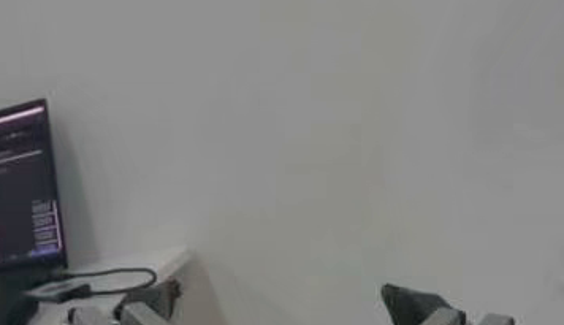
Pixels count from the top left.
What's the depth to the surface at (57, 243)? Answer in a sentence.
It's 76.7 cm away.
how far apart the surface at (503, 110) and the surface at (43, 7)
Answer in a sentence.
I'd say 68.8 cm.
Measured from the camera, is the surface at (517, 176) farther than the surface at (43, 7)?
No.
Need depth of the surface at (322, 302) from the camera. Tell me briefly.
72.1 cm, roughly.
